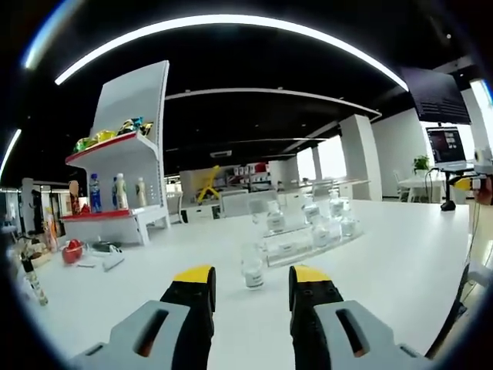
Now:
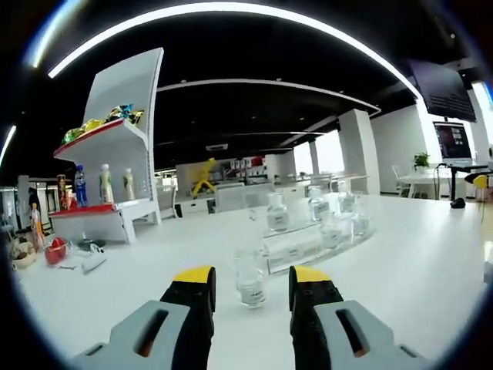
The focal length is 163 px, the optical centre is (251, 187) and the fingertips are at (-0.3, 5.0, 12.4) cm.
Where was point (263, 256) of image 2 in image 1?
[262, 251]
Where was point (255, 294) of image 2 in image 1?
[256, 277]
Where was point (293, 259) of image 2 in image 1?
[288, 254]
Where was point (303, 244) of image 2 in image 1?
[297, 243]
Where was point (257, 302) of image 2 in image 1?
[257, 285]
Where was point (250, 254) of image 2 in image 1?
[253, 247]
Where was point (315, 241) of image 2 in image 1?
[307, 242]
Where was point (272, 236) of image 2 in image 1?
[270, 236]
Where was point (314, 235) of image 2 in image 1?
[306, 236]
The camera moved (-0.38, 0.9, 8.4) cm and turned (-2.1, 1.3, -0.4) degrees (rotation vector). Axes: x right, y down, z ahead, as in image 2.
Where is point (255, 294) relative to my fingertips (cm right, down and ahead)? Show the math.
Match in image 1: (256, 277)
Lens distortion: too large to triangulate
Depth ≈ 19.6 cm
Right of the camera ≈ 0.5 cm
Down from the camera ≈ 15.1 cm
From the fingertips = (right, down, depth) - fingertips = (0.5, 15.1, 19.6) - (-0.3, 5.0, 12.4) = (0.8, 10.1, 7.2) cm
Is that point where the fingertips would close? no
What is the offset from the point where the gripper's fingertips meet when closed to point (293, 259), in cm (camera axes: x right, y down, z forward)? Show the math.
Match in image 1: (288, 254)
Lens distortion: small
Corrected for the turn = (288, 254) rotated by (2.1, -1.3, 0.4) degrees = (283, 247)
Shift in y = 247 - 259 = -12 px
Pixels from centre = 247 - 187 = 60 px
Depth = (focal length * move down - pixels from centre * move ahead) / shift = (163 * 0.9 - 60 * 8.4) / (-12) = (146.7 - 504) / (-12) = -357.3 / (-12) = 29.8 cm
Right of the camera ≈ 8.5 cm
Down from the camera ≈ 14.4 cm
From the fingertips = (right, down, depth) - fingertips = (8.5, 14.4, 29.8) - (-0.3, 5.0, 12.4) = (8.8, 9.4, 17.4) cm
Is that point where the fingertips would close? no
